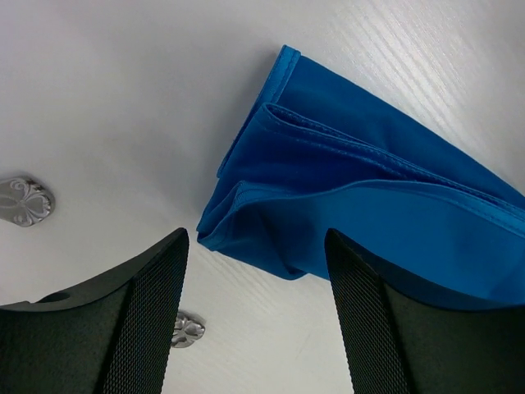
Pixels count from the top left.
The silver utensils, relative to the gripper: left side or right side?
Left.
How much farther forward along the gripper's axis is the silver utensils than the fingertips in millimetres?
Roughly 23mm.
